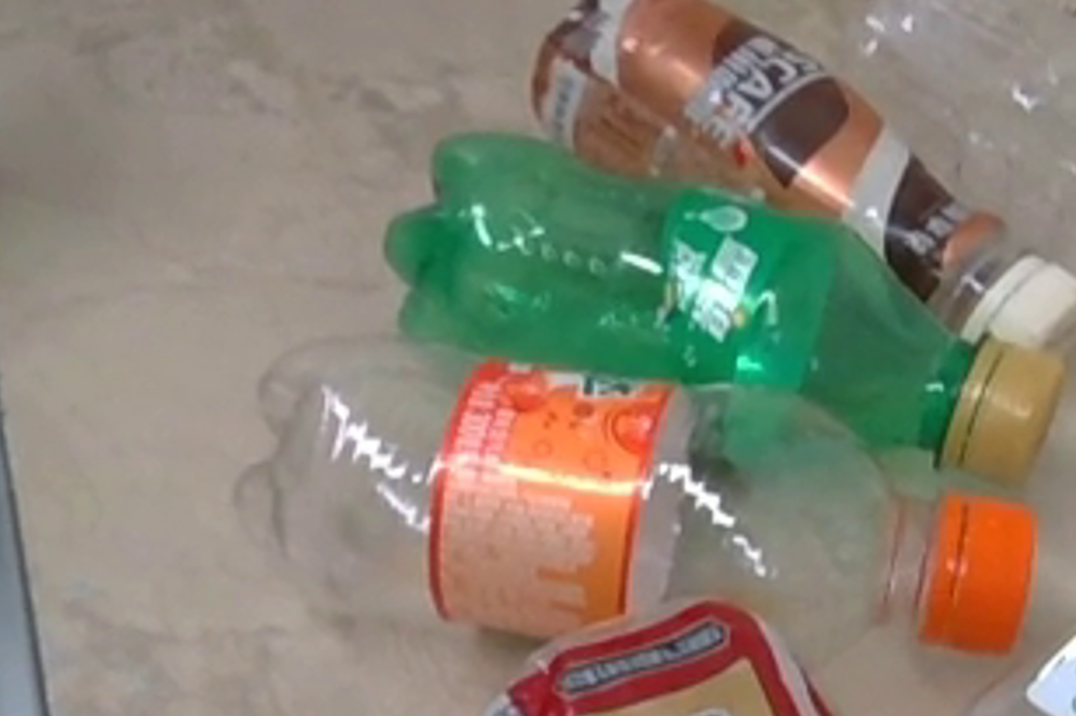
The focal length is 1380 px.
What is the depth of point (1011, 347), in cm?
29.9
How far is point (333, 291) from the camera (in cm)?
40.9
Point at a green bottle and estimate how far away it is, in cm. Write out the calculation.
Location: (546, 260)
Edges: (395, 219), (1060, 381)
Span in the image = √((1060 − 395)² + (381 − 219)²) = 684 px
True span ≈ 15.9 cm
Depth = focal length × true span ÷ span in the image = 1380 × 15.9 ÷ 684 = 32.1 cm
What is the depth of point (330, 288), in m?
0.41
